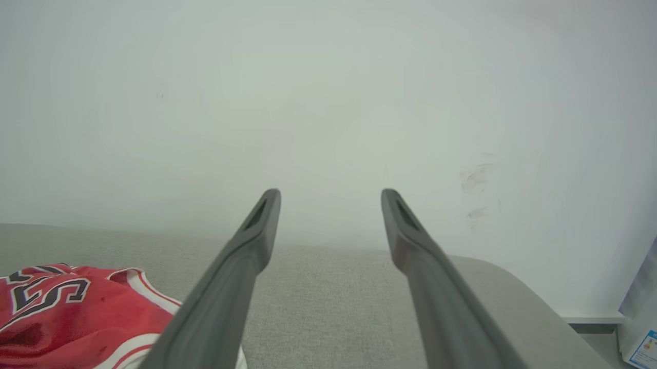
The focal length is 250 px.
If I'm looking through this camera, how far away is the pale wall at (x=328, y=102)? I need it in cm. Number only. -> 54.9
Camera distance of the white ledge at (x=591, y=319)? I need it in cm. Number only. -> 68.3
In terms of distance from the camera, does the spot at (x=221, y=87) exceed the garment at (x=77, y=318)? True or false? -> true
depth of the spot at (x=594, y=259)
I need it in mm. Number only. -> 630
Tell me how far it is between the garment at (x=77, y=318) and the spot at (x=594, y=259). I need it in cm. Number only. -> 102.8
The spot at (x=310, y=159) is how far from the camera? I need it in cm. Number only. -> 58.4
